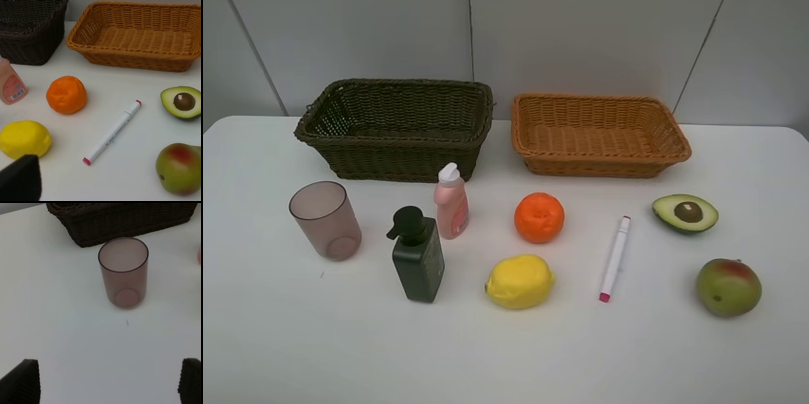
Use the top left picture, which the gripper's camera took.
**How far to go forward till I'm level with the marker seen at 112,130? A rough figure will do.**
around 29 cm

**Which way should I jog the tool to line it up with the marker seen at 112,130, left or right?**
left

